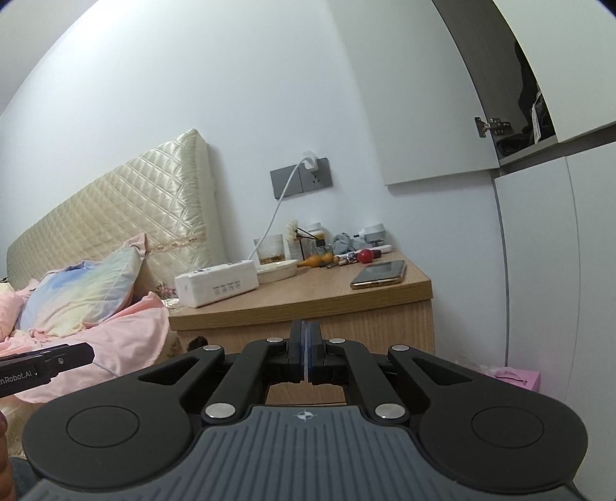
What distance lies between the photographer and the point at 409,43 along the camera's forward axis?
2.092 feet

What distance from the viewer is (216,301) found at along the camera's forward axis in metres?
0.476

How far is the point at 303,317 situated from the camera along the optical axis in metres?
0.371

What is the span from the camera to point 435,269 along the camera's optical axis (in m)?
0.750

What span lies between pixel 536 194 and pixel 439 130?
1.074 feet

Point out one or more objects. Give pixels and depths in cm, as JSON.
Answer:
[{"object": "wall plug", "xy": [310, 162], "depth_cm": 73.7}, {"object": "pink bag", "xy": [516, 376], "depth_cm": 50.9}, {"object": "worktop", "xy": [308, 297], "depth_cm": 38.4}]

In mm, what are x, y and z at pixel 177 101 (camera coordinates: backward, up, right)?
(-840, 563, -461)

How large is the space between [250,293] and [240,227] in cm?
39.5

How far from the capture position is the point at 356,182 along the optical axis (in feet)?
2.512

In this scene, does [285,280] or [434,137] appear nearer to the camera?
[285,280]

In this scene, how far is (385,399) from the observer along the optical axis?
0.199 ft

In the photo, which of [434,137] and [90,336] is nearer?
[90,336]

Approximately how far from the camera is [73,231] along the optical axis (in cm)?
85.3

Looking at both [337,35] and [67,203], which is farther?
[67,203]

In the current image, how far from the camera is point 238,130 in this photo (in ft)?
2.673

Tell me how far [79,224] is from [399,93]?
3.894 ft

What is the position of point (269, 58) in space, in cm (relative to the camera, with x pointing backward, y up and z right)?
(-76.0, 64.5, -11.9)

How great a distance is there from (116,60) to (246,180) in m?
0.986
